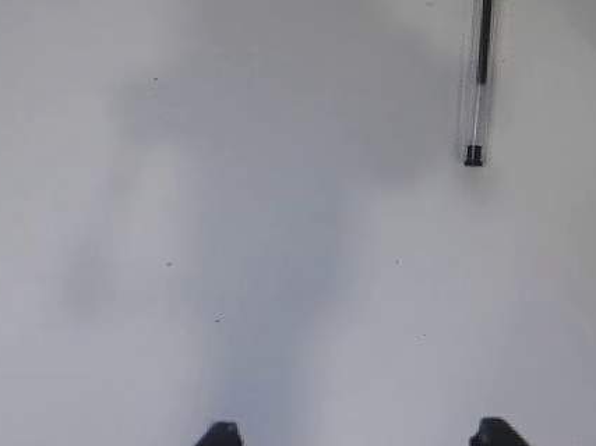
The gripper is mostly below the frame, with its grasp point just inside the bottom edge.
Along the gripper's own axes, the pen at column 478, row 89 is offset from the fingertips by 0.06 metres right, 0.03 metres up and 0.22 metres forward.
